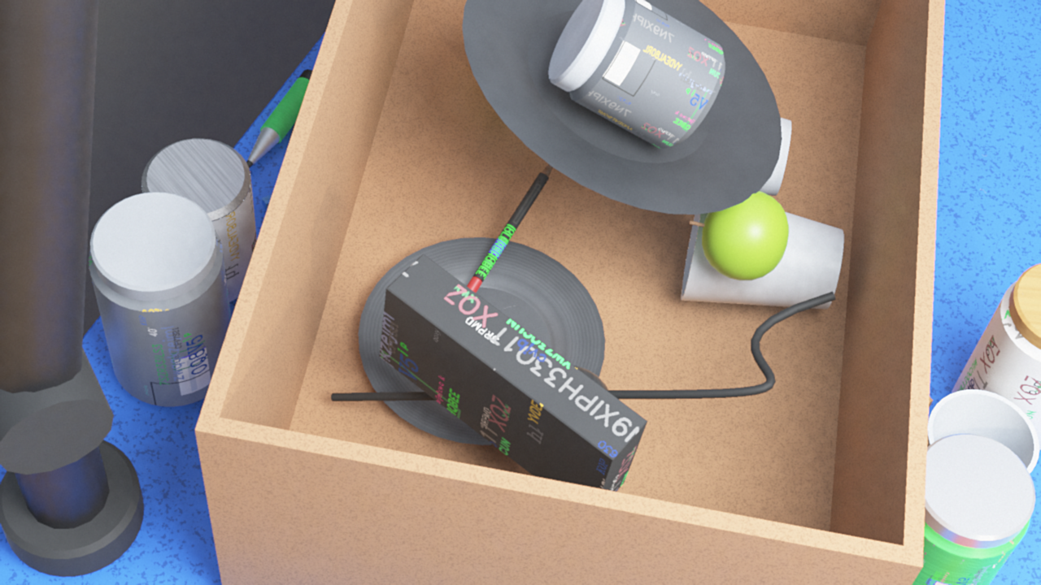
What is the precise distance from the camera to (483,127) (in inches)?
52.79

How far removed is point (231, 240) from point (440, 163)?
21.0cm

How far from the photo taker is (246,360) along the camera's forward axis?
977 millimetres

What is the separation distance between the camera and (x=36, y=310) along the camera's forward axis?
0.89 meters

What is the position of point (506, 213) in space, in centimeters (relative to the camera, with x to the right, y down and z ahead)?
(-1.1, -6.1, 129.4)

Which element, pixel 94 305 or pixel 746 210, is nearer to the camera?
pixel 746 210

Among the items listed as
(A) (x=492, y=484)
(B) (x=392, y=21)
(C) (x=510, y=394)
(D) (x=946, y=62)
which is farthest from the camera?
(D) (x=946, y=62)

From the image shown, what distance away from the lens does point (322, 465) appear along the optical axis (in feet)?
3.06

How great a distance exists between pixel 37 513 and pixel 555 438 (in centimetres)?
33.4

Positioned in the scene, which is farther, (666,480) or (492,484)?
(666,480)

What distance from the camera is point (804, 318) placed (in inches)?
49.55

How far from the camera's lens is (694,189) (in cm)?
113.4

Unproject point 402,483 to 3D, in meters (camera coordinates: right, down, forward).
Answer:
(-0.065, 0.106, 0.932)

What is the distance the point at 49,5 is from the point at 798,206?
2.373 feet

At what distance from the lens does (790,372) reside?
1231mm

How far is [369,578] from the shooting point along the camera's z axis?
3.416 ft

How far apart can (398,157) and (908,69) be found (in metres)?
0.39
